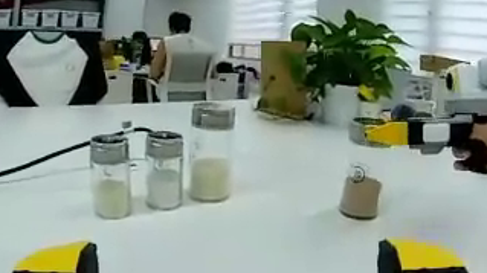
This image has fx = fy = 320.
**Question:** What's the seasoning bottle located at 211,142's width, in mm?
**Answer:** About 50 millimetres

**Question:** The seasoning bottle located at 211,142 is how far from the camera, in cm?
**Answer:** About 39 centimetres

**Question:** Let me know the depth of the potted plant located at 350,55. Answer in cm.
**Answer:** About 88 centimetres

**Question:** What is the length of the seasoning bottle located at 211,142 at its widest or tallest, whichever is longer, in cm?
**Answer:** About 13 centimetres

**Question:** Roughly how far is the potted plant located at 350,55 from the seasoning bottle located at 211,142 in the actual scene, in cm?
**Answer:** About 63 centimetres

